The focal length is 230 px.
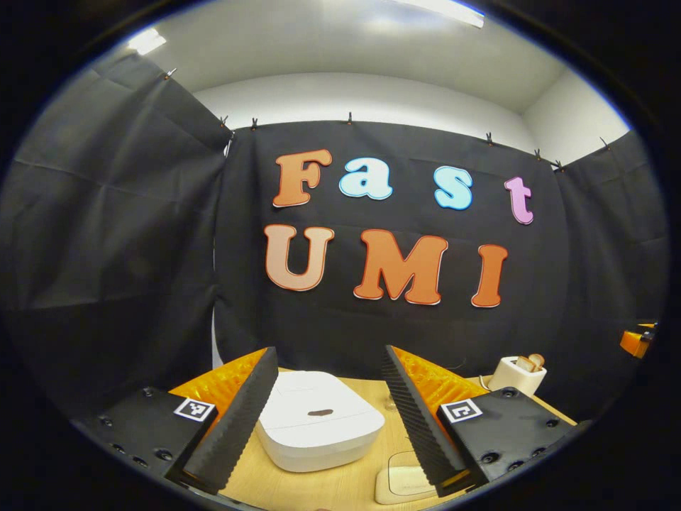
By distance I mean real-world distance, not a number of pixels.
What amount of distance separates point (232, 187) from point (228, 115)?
701 millimetres

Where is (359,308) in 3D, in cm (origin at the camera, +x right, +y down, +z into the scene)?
(7.9, 24.8, 91.4)

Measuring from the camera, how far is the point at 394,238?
3.006 feet

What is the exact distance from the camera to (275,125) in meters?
1.055

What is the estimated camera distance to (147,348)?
0.555m

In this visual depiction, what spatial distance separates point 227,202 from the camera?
1.026 meters

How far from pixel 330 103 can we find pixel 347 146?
16.28 inches

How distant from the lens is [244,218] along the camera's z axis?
3.352 feet

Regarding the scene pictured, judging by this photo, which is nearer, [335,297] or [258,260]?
[335,297]

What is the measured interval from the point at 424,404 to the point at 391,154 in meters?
1.109

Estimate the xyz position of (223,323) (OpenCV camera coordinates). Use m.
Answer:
(-0.587, 0.389, 0.993)

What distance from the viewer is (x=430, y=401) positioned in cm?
7.6

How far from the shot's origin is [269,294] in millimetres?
989

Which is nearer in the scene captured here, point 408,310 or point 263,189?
point 408,310

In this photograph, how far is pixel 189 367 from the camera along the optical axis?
0.779 m

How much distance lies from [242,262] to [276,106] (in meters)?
1.100

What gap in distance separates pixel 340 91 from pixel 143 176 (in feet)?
3.969

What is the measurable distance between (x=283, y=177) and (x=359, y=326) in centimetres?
86.0

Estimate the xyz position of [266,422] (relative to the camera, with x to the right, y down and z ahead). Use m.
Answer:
(-0.140, 0.376, 0.314)

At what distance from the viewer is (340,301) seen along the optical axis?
927mm
